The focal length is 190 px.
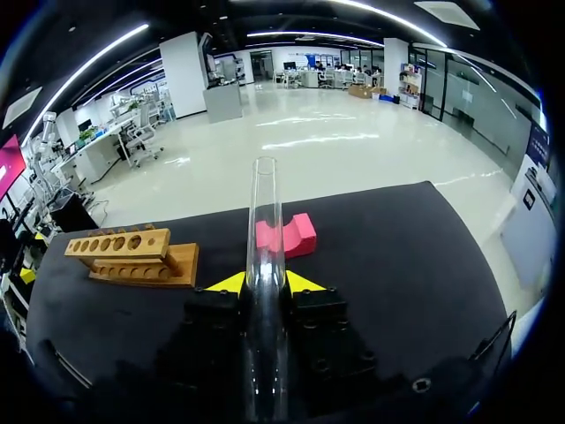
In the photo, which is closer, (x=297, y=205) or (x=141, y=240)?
(x=141, y=240)

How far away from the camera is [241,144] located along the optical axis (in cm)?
242.5

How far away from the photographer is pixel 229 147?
2.387 meters

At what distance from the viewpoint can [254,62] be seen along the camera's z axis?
495.6cm

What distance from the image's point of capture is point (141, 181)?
6.679 ft

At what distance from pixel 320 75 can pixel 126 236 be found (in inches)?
271.79

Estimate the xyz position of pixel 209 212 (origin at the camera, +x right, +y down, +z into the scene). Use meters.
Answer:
(-0.510, 0.056, 1.496)

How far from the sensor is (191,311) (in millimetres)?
71

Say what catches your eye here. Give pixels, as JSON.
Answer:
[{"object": "pink block", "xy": [289, 237]}, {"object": "clear glass test tube", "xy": [263, 239]}]

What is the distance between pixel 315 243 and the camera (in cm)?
23.2

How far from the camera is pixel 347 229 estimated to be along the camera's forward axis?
26.9cm

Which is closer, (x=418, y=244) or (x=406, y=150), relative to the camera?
(x=418, y=244)

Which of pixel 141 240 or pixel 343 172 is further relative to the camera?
pixel 343 172

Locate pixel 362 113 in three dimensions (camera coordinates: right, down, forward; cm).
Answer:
(191.8, -193.8, 324.2)

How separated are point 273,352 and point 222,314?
0.110ft

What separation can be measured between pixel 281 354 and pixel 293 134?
270.9 centimetres

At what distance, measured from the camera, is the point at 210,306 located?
0.233 feet

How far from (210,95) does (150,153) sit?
1.556 metres
